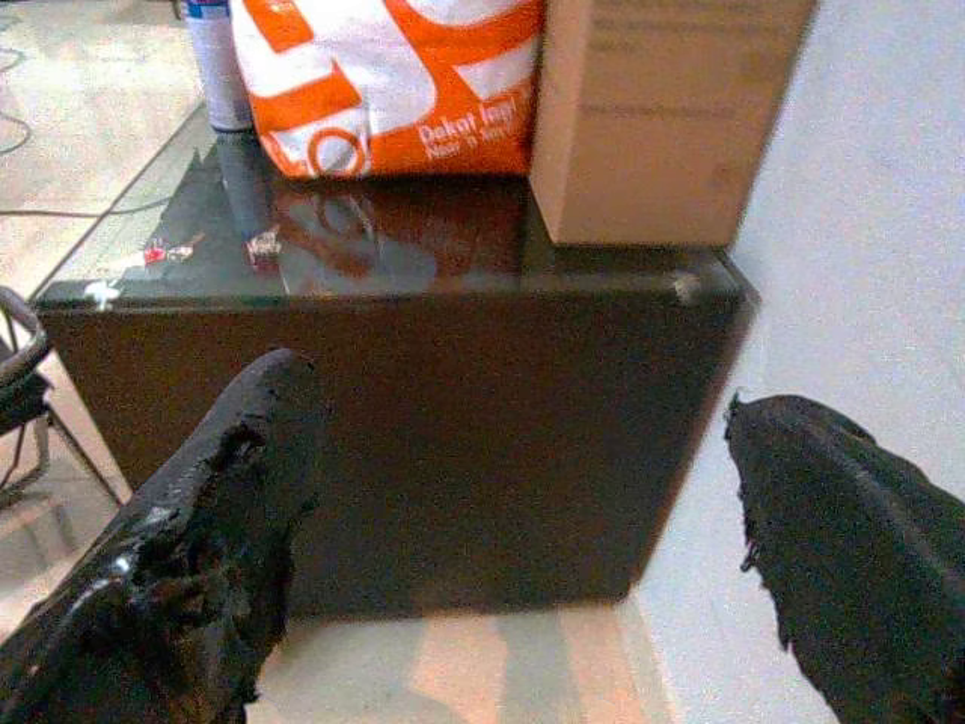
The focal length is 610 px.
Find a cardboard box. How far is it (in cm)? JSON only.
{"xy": [664, 106], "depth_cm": 46.1}
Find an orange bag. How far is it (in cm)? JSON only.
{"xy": [395, 76], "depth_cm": 55.0}
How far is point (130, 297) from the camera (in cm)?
46.5
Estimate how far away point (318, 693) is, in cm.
77.8
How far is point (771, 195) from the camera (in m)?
0.492
